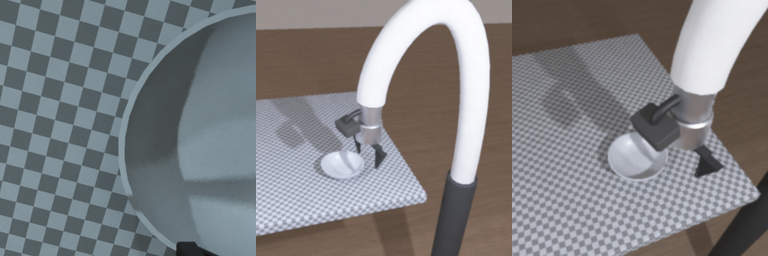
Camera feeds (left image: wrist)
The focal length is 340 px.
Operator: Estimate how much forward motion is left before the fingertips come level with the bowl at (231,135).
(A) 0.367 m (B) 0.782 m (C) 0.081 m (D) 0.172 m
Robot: C
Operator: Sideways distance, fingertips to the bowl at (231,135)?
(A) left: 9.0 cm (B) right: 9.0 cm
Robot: B
